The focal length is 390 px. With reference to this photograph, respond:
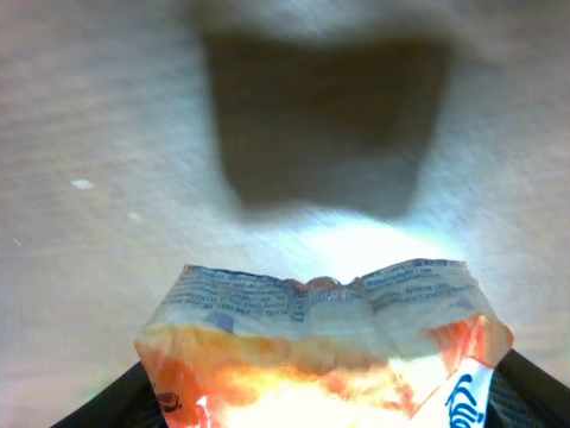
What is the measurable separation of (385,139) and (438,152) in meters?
0.015

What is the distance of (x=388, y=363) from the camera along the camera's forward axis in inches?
2.41

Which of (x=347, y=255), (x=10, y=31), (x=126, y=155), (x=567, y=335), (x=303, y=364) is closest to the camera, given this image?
(x=303, y=364)

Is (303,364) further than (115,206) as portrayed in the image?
No

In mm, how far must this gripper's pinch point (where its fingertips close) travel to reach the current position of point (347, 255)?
44

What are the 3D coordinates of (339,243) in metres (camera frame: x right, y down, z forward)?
(0.018, 0.010, 0.127)

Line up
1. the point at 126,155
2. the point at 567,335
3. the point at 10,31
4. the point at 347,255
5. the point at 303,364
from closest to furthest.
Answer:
the point at 303,364 → the point at 10,31 → the point at 126,155 → the point at 347,255 → the point at 567,335

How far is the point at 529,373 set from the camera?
0.203 ft

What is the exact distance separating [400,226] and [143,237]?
84 mm

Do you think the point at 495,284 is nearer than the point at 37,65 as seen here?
No

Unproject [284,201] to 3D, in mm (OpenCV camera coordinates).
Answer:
(0, -4, 114)

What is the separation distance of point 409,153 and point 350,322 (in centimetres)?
5.0

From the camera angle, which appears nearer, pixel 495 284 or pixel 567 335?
pixel 495 284

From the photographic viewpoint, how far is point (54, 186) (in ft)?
0.382

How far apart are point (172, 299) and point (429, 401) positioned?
49 millimetres

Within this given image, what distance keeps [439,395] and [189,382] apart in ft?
0.139

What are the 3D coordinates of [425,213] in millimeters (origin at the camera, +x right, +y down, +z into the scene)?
(43, 0, 113)

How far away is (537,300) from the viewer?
14.4 cm

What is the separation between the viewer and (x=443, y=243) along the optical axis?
0.403 feet

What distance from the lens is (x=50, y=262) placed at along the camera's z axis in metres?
0.146

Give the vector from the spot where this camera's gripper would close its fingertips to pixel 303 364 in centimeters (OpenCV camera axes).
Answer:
(-0.4, -1.0, -3.2)

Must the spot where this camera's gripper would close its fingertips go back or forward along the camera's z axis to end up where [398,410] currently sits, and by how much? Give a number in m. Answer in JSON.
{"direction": "back", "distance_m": 0.031}

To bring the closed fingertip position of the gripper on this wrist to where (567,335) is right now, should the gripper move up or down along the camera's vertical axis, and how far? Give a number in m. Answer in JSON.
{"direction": "down", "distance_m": 0.020}

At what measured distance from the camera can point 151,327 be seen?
0.220ft

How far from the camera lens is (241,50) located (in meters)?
0.082

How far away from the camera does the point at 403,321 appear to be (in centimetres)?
6.8

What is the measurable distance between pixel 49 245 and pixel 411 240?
0.123 m
